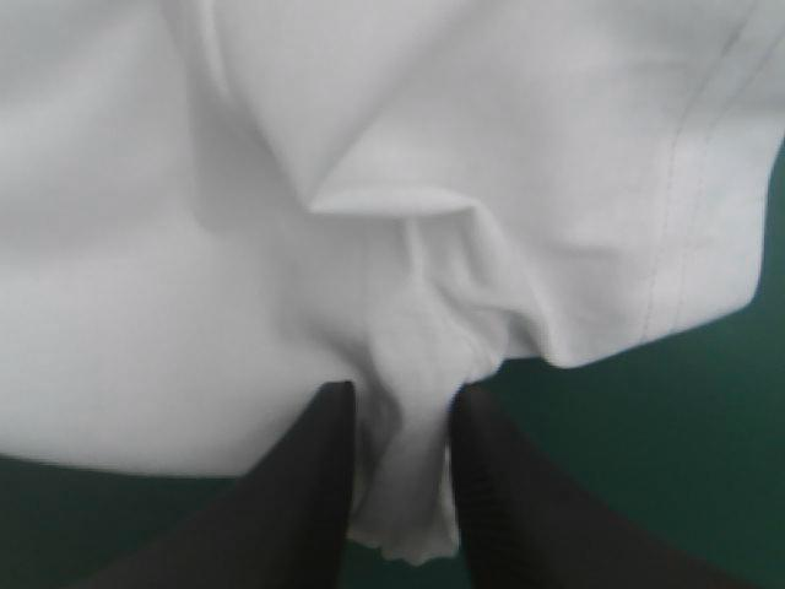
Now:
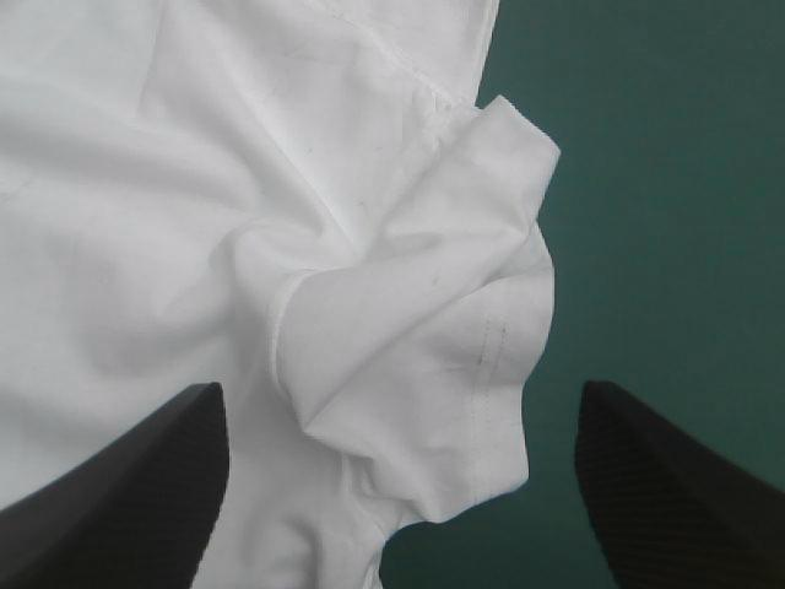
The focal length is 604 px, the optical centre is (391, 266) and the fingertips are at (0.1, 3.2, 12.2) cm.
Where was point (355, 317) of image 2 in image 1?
out of view
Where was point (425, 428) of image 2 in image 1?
[565, 207]
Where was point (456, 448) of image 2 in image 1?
[625, 248]
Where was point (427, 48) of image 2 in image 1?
out of view
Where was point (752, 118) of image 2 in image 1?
out of view
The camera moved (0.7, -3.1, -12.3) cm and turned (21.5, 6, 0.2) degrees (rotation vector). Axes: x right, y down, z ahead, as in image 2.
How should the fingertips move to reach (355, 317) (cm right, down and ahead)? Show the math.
In image 1: out of view, so can't triangulate
Depth ≈ 20.9 cm
Right of the camera = (x - centre x) * depth / focal length = (355 - 391) * 20.9 / 604 = -1.2 cm
Down from the camera = (y - centre y) * depth / focal length = (317 - 266) * 20.9 / 604 = 1.8 cm
Offset = (right, down, depth) - fingertips = (-1.2, 1.8, 20.9) - (0.1, 3.2, 12.2) = (-1.3, -1.4, 8.7) cm
Between the fingers? no
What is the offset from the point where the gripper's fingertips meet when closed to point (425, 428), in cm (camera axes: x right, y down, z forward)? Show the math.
In image 1: (565, 207)
Lens distortion: small
Corrected for the turn = (565, 207) rotated by (-21.5, -6, -0.2) degrees = (503, 437)
Parallax in x = 503 - 425 = 78 px
Pixels from centre = 503 - 391 = 112 px
Depth = (focal length * move right - pixels from centre * move ahead) / parallax = (604 * 0.7 - 112 * (-12.3)) / 78 = (422.8 - (-1377.6)) / 78 = 1800.4 / 78 = 23.1 cm
Right of the camera = (x - centre x) * depth / focal length = (425 - 391) * 23.1 / 604 = 1.3 cm
Down from the camera = (y - centre y) * depth / focal length = (428 - 266) * 23.1 / 604 = 6.2 cm
Offset = (right, down, depth) - fingertips = (1.3, 6.2, 23.1) - (0.1, 3.2, 12.2) = (1.2, 3.0, 10.9) cm
Between the fingers? no
